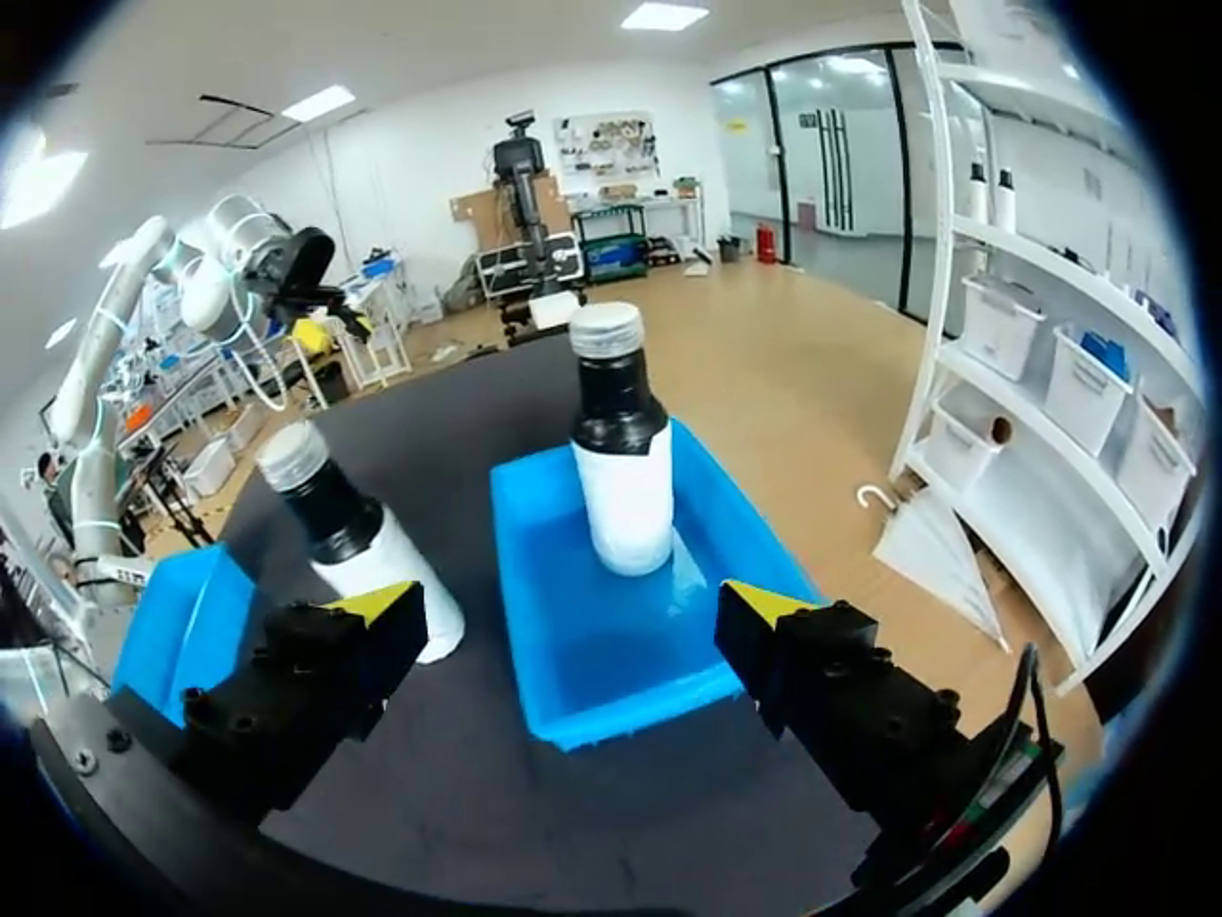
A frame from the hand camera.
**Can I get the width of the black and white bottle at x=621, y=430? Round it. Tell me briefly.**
I'd say 6 cm.

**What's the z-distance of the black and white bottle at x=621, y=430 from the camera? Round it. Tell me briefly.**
The black and white bottle at x=621, y=430 sits about 23 cm away.

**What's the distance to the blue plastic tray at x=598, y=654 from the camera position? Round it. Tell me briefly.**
26 cm from the camera.

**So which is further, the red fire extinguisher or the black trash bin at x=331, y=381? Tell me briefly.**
The more distant is the red fire extinguisher.

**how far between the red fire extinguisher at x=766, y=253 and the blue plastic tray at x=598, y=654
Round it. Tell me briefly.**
About 453 cm apart.

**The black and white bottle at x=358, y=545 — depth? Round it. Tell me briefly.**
The depth is 20 cm.

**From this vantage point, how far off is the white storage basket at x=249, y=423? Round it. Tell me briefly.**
I'd say 240 cm.

